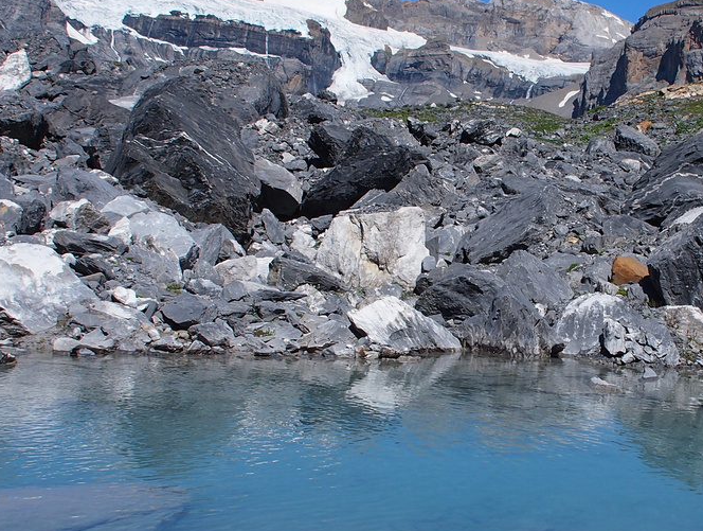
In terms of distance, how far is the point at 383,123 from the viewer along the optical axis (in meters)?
31.7

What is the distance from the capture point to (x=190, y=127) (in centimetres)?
2516

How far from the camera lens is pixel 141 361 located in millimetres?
17604

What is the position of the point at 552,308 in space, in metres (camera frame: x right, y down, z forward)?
(5.46, 1.18, 20.69)

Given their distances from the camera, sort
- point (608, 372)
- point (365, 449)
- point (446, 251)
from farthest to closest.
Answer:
point (446, 251) > point (608, 372) > point (365, 449)

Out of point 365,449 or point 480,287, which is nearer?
point 365,449

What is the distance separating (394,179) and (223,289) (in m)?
8.25

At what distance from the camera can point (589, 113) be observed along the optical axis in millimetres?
51607

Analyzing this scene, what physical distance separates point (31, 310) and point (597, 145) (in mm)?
24975

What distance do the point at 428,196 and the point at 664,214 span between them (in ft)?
27.1

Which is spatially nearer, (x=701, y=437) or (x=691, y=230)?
(x=701, y=437)

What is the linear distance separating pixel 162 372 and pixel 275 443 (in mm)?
5421

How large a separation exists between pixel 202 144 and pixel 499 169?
11614 mm

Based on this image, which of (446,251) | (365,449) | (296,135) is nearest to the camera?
(365,449)

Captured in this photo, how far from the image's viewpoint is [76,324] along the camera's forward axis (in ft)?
61.1

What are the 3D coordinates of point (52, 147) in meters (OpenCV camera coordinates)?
(-9.63, -3.86, 28.56)

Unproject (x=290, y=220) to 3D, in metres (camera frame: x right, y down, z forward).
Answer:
(-1.84, -1.44, 26.62)

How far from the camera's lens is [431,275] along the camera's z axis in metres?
22.4

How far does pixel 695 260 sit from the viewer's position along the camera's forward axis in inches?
794

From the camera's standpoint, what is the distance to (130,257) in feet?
69.9

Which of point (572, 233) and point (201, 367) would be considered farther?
point (572, 233)

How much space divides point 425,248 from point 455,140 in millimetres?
12627

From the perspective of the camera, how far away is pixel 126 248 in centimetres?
2172
